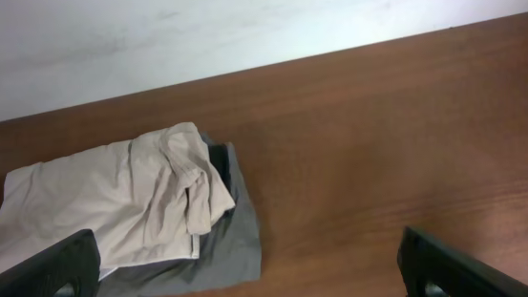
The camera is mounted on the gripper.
- How much more forward travel do the fingers need to be level with the grey garment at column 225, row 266? Use inches. Answer in a sentence.
- Counting only the direction the gripper points, the grey garment is ahead of the jaw tips by 9.0 inches.
- Checking alignment with the grey garment: does the arm go left or right? Answer in a sentence.
- Relative to my fingers, the grey garment is on my left.
- Looking through the gripper camera, what's the vertical distance between the gripper's aim line and the grey garment? Use inches. Answer in a sentence.
- In the end effector frame, the vertical misalignment between the approach axis and the grey garment is 10.8 inches down.
